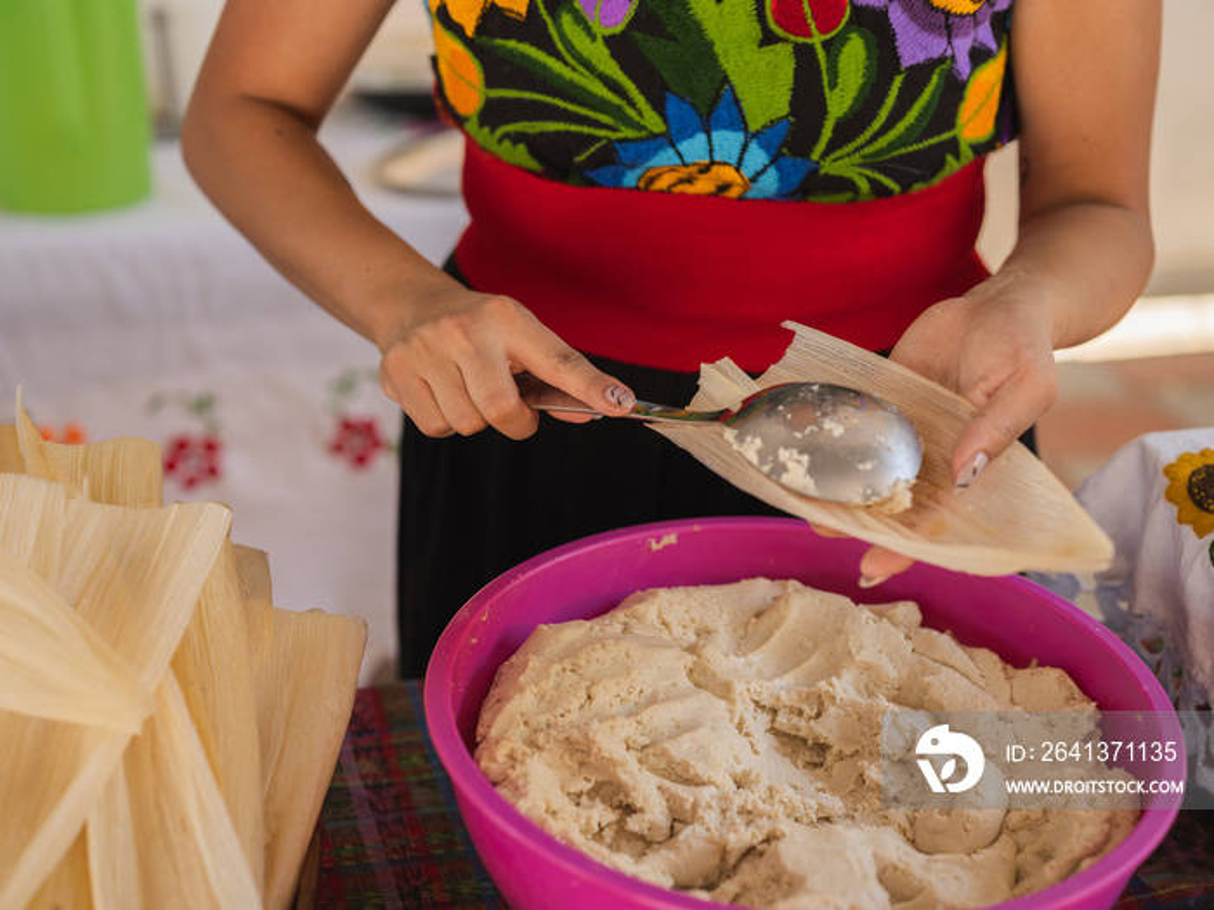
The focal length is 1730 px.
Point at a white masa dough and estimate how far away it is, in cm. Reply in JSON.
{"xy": [772, 751], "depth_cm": 77.9}
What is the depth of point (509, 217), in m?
1.004
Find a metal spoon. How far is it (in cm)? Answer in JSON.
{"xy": [807, 439], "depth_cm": 79.3}
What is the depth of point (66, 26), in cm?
143.3
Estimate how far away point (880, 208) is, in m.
0.954
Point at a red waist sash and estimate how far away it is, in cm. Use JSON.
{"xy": [717, 262], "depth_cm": 96.4}
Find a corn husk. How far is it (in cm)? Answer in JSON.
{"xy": [937, 513], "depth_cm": 80.1}
